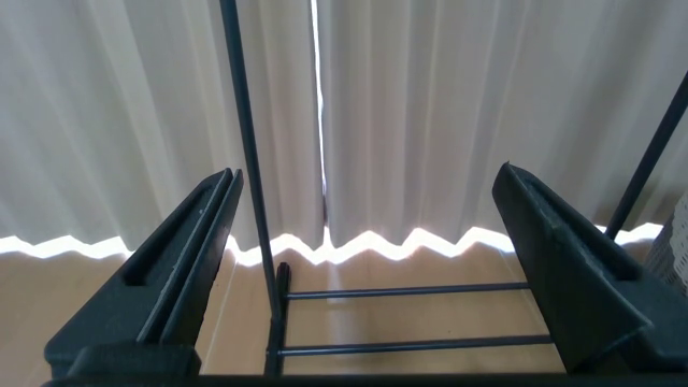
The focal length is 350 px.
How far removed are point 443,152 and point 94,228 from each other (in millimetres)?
1110

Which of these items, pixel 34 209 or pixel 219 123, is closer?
pixel 219 123

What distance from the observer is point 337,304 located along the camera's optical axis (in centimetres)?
95.5

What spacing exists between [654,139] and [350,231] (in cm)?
74.1

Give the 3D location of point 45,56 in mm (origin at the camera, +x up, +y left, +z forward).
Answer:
(309, 675, 808)

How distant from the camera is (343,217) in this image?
1.056 m

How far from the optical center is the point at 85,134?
3.039 ft

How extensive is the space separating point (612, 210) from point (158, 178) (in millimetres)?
1350

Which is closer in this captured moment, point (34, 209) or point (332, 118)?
point (332, 118)

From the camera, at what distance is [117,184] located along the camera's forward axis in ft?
3.351

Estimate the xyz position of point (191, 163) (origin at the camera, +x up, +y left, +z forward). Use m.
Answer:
(0.076, 0.410, 0.977)

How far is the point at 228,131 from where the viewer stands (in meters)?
0.877

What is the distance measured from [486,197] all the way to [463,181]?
0.119 metres

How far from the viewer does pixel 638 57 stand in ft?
2.604

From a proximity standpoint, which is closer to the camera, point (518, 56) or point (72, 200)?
point (518, 56)

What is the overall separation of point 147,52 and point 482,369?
1042 millimetres

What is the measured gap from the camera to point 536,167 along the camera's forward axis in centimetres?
95.4

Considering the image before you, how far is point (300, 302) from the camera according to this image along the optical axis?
0.966m

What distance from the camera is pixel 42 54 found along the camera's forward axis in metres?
0.806

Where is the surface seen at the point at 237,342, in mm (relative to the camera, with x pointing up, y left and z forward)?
(-387, 263, 896)

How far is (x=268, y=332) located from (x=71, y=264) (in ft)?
2.366
